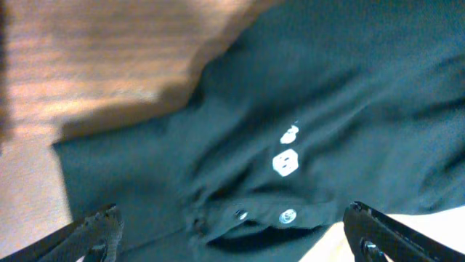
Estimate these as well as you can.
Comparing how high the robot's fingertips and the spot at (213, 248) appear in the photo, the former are higher.
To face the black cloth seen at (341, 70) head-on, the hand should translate 108 millimetres to the right and 23 millimetres up.
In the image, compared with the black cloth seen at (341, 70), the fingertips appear lower.
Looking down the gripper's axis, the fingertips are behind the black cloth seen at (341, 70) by 168 millimetres.
